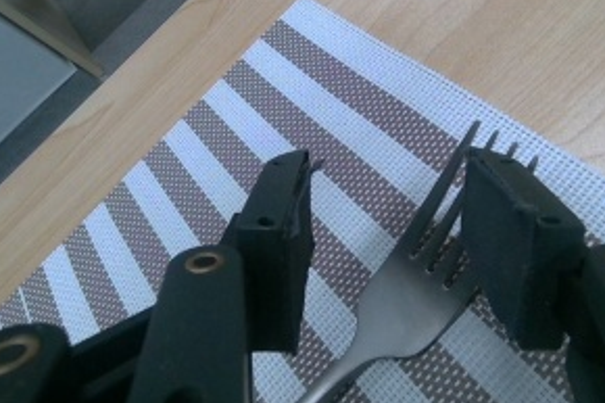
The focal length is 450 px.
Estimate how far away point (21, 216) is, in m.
0.193
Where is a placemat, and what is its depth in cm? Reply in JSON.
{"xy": [322, 92], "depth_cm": 16.1}
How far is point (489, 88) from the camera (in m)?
0.138
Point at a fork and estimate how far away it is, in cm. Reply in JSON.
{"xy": [418, 293], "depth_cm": 11.9}
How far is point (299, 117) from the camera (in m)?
0.160
